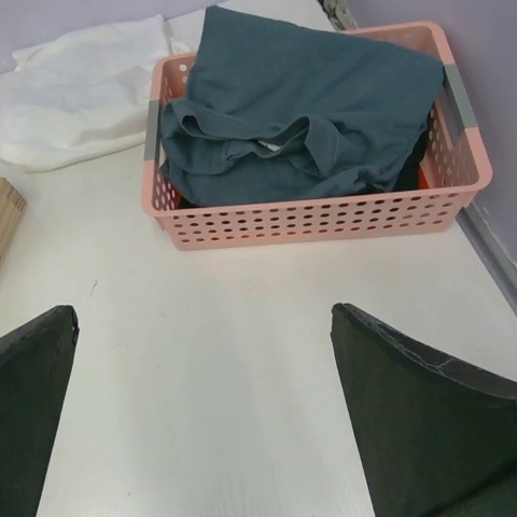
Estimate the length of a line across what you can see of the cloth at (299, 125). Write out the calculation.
True span: about 22.3 cm
Opposite edges: (177, 100), (411, 148)
Span in the image = sqrt((411 - 177)^2 + (148 - 100)^2) = 239 px
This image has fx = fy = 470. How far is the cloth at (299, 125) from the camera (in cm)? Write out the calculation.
Depth = focal length * true span / span in the image = 470 * 22.3 / 239 = 43.9 cm
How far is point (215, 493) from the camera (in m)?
0.38
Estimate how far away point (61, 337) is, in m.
0.14
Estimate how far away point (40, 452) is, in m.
0.12
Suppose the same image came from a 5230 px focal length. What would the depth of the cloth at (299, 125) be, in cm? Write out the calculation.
Depth = focal length * true span / span in the image = 5230 * 22.3 / 239 = 488.0 cm
